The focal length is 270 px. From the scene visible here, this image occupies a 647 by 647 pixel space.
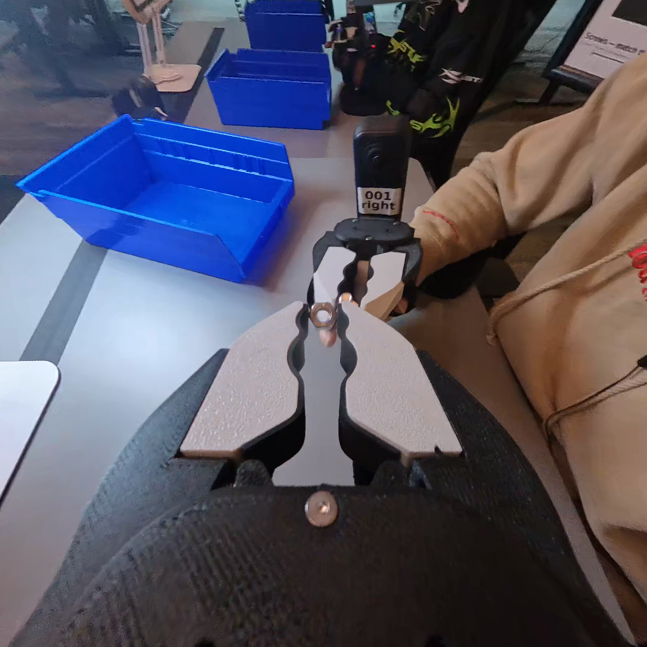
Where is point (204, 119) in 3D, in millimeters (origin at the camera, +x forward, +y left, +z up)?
(725, 318, 545)

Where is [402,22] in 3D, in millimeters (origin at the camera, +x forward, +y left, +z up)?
(793, -230, 879)

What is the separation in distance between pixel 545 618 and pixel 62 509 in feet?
1.233

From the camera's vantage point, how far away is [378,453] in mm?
67

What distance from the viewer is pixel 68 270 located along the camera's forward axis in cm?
40.3

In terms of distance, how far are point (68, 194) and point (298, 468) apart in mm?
494

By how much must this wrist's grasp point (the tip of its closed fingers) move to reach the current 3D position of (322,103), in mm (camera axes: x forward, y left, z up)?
(513, 2, 523)

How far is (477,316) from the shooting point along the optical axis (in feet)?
1.262

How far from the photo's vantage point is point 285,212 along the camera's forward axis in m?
0.489

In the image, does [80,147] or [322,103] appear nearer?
[80,147]

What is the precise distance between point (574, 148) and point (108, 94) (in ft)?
11.473

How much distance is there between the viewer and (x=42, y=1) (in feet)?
6.677

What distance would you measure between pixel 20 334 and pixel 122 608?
1.553 ft

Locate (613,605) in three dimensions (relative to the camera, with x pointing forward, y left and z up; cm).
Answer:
(23.1, -24.7, -24.0)

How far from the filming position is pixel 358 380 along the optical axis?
83 mm

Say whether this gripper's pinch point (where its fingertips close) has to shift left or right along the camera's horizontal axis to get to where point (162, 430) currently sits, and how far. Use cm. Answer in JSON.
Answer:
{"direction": "left", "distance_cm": 4.0}

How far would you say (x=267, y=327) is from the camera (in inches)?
4.20

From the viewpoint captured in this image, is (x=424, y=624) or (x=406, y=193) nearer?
(x=424, y=624)

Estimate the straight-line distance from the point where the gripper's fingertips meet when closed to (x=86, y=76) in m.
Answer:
3.983

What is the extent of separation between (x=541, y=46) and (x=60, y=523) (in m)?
5.104

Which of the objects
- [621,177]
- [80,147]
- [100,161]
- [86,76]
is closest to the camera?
[621,177]

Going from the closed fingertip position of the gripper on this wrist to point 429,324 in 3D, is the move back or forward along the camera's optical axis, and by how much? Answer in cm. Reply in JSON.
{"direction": "forward", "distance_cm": 23.0}

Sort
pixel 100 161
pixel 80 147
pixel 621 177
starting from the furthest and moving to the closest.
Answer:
pixel 100 161, pixel 80 147, pixel 621 177

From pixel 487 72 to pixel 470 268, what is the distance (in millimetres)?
672

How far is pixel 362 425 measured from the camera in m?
0.069

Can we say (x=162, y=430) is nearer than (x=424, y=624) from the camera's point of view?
No

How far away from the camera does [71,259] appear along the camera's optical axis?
0.415 metres
